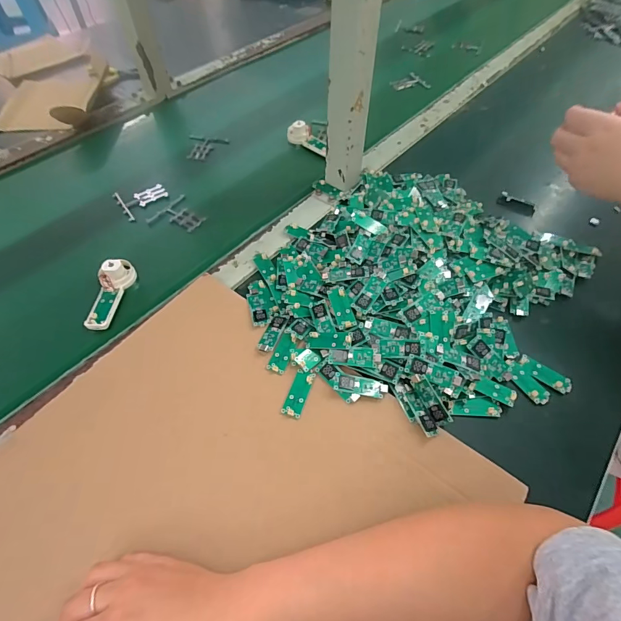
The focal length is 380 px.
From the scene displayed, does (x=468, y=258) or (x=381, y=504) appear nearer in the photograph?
(x=381, y=504)

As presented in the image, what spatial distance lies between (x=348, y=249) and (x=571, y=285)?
0.877 feet

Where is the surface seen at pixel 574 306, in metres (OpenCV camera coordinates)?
(0.304, -0.005, 0.437)

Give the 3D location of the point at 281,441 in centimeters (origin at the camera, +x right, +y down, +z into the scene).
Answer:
(-2.6, 11.9, 34.5)

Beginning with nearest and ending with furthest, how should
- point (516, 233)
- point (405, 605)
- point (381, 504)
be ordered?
point (405, 605) → point (381, 504) → point (516, 233)

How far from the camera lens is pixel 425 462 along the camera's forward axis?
33.6 centimetres

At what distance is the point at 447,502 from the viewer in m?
0.317

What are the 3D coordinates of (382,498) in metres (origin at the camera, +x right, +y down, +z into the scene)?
(0.061, 0.160, 0.323)

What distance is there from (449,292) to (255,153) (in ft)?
1.324

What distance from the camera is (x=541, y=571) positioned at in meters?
0.228

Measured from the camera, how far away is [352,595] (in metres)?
0.246

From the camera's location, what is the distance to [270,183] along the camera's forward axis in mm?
581

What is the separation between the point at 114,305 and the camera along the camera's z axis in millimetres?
431

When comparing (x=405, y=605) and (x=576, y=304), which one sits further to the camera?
(x=576, y=304)

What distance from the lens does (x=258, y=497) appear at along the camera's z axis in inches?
12.50

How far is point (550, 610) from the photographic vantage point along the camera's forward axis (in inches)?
8.44

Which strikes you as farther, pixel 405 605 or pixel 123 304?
pixel 123 304

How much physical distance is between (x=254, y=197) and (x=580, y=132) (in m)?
0.401

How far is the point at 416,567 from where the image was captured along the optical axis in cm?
25.0

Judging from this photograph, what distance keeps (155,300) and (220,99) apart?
21.23 inches

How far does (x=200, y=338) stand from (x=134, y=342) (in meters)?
0.067

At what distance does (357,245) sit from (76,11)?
104.91 inches

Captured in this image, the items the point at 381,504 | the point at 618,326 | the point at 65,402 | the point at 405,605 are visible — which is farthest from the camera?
the point at 618,326
